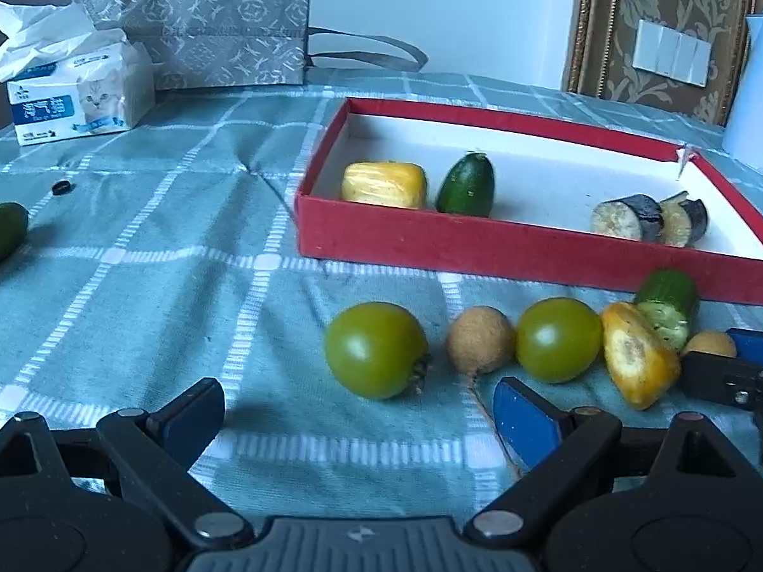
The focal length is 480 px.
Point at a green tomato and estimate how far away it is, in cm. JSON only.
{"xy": [377, 347], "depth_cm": 15.4}
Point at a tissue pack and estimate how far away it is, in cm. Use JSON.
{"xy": [98, 92], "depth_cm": 36.2}
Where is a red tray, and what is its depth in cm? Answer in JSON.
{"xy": [554, 167], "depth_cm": 35.3}
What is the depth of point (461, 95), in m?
0.529
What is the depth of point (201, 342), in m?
0.186
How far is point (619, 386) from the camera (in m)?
0.154
